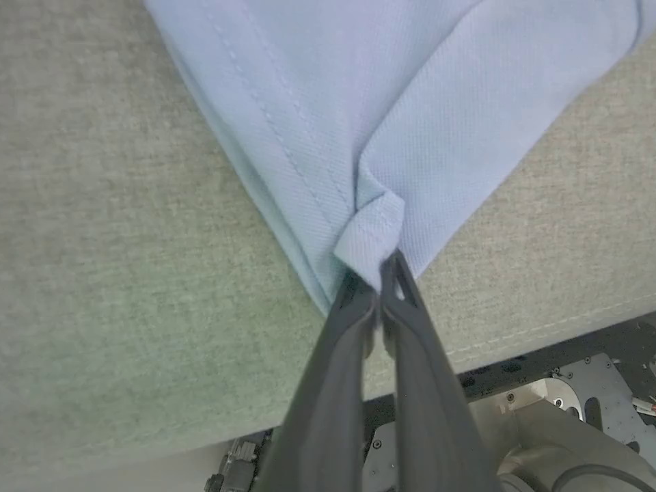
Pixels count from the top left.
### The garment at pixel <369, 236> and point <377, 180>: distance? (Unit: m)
around 0.018 m

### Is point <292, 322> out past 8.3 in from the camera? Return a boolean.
false

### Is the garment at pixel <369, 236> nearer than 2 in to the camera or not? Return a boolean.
false

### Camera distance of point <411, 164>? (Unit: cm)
around 9.7 cm

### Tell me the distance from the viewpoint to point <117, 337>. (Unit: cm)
around 10.2 cm

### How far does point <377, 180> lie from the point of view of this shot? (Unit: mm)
around 95 mm

